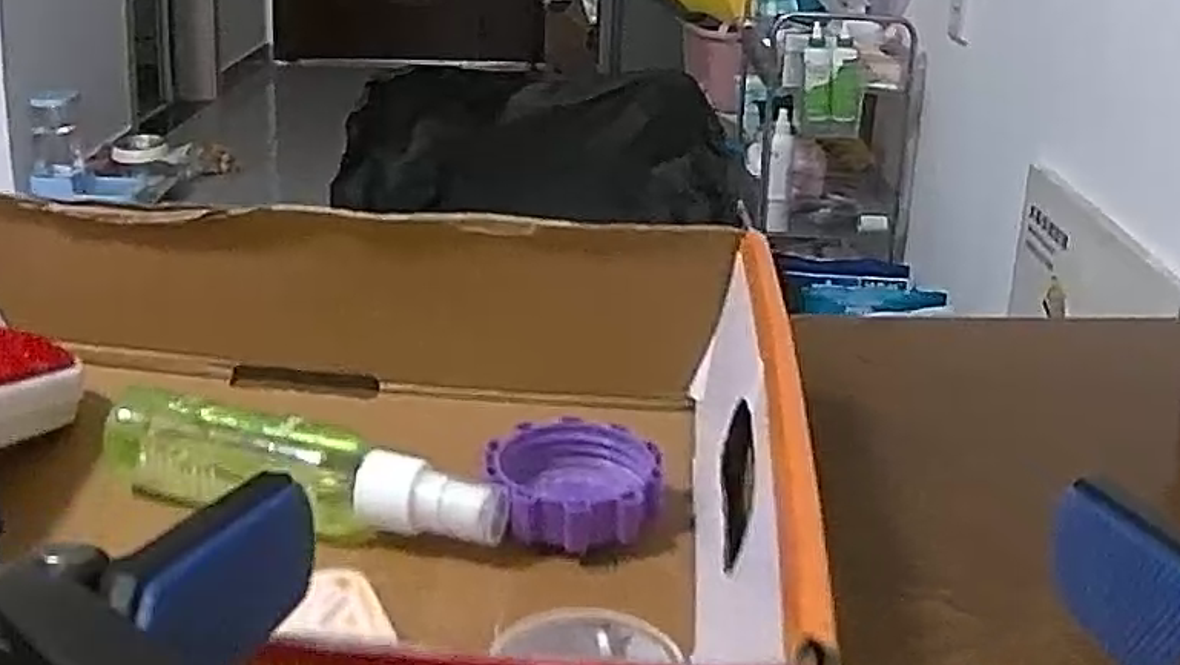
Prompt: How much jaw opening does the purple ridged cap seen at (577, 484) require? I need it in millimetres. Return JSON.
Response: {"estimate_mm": 47}

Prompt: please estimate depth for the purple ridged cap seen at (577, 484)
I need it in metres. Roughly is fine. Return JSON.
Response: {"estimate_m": 0.33}

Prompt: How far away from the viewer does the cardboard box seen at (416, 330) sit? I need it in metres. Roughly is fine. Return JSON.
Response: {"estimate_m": 0.42}

